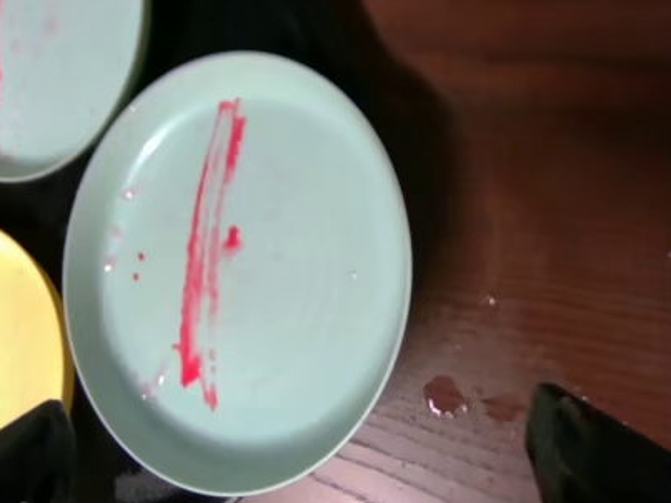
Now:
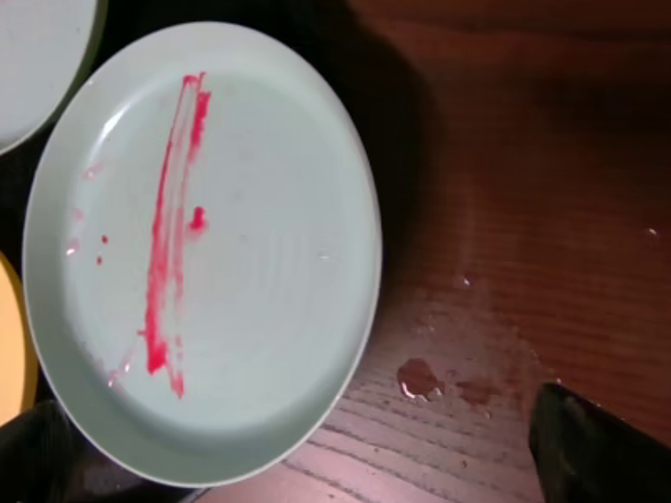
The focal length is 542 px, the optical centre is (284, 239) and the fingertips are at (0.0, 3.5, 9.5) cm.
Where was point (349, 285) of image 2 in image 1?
[378, 304]
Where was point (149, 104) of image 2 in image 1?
[186, 128]
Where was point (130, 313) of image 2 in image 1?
[165, 328]
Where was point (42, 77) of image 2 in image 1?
[83, 103]
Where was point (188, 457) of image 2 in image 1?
[221, 467]
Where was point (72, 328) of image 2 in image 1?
[109, 342]
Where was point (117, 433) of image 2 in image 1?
[152, 444]
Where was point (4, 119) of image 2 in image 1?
[47, 142]
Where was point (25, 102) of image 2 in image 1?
[67, 126]
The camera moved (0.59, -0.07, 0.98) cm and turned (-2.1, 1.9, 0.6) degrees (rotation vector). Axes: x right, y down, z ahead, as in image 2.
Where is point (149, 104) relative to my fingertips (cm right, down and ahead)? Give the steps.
Same point in image 1: (186, 128)
Lens distortion: small, but the shift is too small to rely on once the turn is undone
Depth by eye ≈ 24.6 cm
Right of the camera = (x - centre x) × depth / focal length = (149 - 284) × 24.6 / 542 = -6.1 cm
Down from the camera = (y - centre y) × depth / focal length = (104 - 239) × 24.6 / 542 = -6.1 cm
From the fingertips = (right, down, depth) - fingertips = (-6.1, -6.1, 24.6) - (0.0, 3.5, 9.5) = (-6.1, -9.6, 15.1) cm
Is that point where the fingertips would close? no
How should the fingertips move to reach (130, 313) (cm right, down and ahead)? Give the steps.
Same point in image 1: (165, 328)
Lens distortion: small
Corrected for the turn = (165, 328) rotated by (2.1, -1.9, -0.6) degrees = (148, 310)
Shift in x = 148 - 130 = 18 px
Pixels from centre = 148 - 284 = -136 px
Depth = (focal length × move right - pixels from centre × move ahead) / shift = (542 × 0.59 - (-136) × 0.98) / 18 = (319.78 - (-133.28)) / 18 = 453.06 / 18 = 25.2 cm
Right of the camera = (x - centre x) × depth / focal length = (130 - 284) × 25.2 / 542 = -7.2 cm
Down from the camera = (y - centre y) × depth / focal length = (313 - 239) × 25.2 / 542 = 3.4 cm
From the fingertips = (right, down, depth) - fingertips = (-7.2, 3.4, 25.2) - (0.0, 3.5, 9.5) = (-7.2, -0.1, 15.7) cm
Is that point where the fingertips would close? no
